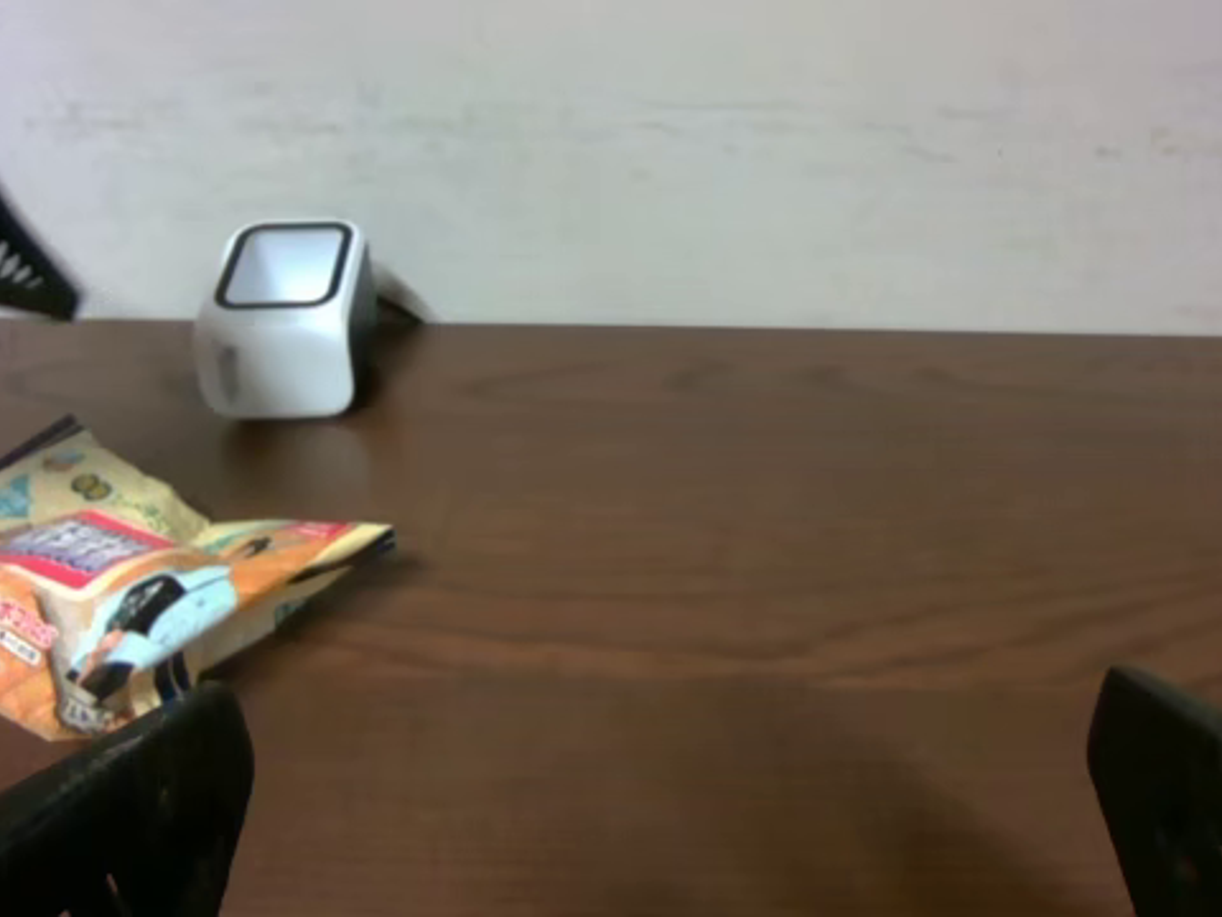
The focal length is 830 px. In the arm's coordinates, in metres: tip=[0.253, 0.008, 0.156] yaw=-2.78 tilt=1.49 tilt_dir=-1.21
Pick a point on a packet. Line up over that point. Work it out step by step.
Packet: pixel (59, 594)
Spot straight below the gripper: below the image
Error right in the image ≈ -0.213 m
Error up in the image ≈ 0.163 m
Image right, in the arm's axes = (cos(yaw), sin(yaw)) = (cos(-2.78), sin(-2.78)) = (-0.935, -0.354)
Image up, in the arm's axes = (-sin(yaw), cos(yaw)) = (0.354, -0.935)
Move = error right × image right + error up × image up = -0.213 × (-0.935, -0.354) + 0.163 × (0.354, -0.935) = (0.257, -0.077) m
Goal = tip + move = (0.253, 0.008) + (0.257, -0.077) = (0.510, -0.069) m
Distance to move = √(0.257² + (-0.077)²) = 0.268 m
Lined up to begin with (within 0.02 m)? 0.268 ≥ 0.02, so no
